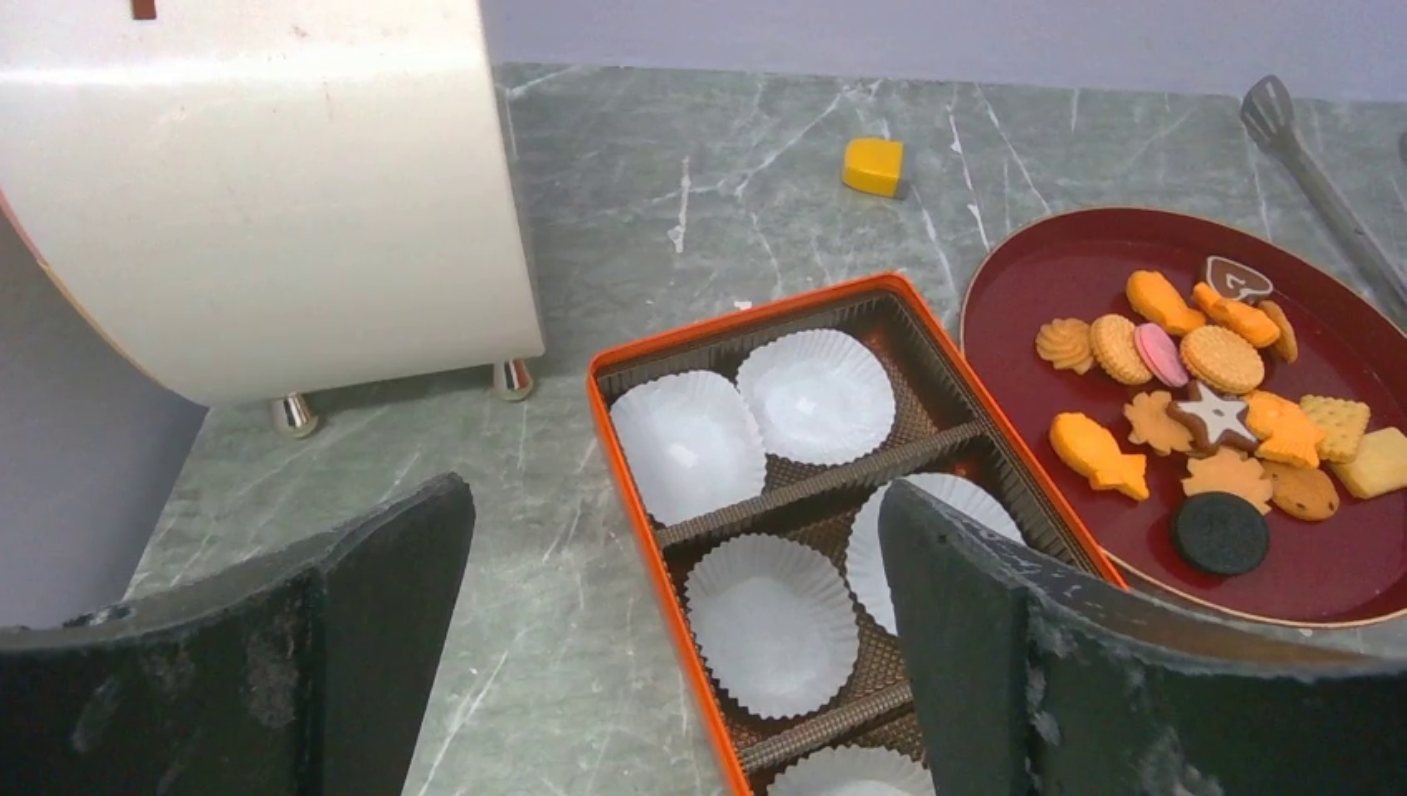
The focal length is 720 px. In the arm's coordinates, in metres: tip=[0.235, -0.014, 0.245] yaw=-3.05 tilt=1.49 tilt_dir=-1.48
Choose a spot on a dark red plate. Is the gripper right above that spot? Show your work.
Dark red plate: pixel (1331, 576)
Where the gripper would land: (662, 714)
Gap right in the image: about 0.365 m
Gap up in the image: about 0.075 m
Image right, in the arm's axes = (cos(yaw), sin(yaw)) = (cos(-3.05), sin(-3.05)) = (-0.996, -0.091)
Image up, in the arm's axes = (-sin(yaw), cos(yaw)) = (0.091, -0.996)
Move = gap right * image right + gap up * image up = 0.365 * (-0.996, -0.091) + 0.075 * (0.091, -0.996) = (-0.357, -0.108) m
Target = tip + move = (0.235, -0.014) + (-0.357, -0.108) = (-0.122, -0.122) m
Length of the move = sqrt((-0.357)^2 + (-0.108)^2) = 0.373 m
Lined up (within 0.02 m)? 0.373 >= 0.02, so no
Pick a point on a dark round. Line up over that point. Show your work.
Dark round: pixel (1218, 523)
Where the gripper would land: (662, 714)
Gap right in the image: about 0.297 m
Gap up in the image: about 0.096 m
Image right, in the arm's axes = (cos(yaw), sin(yaw)) = (cos(-3.05), sin(-3.05)) = (-0.996, -0.091)
Image up, in the arm's axes = (-sin(yaw), cos(yaw)) = (0.091, -0.996)
Move = gap right * image right + gap up * image up = 0.297 * (-0.996, -0.091) + 0.096 * (0.091, -0.996) = (-0.287, -0.123) m
Target = tip + move = (0.235, -0.014) + (-0.287, -0.123) = (-0.052, -0.137) m
Length of the move = sqrt((-0.287)^2 + (-0.123)^2) = 0.312 m
Lined up already (within 0.02 m)? 0.312 >= 0.02, so no
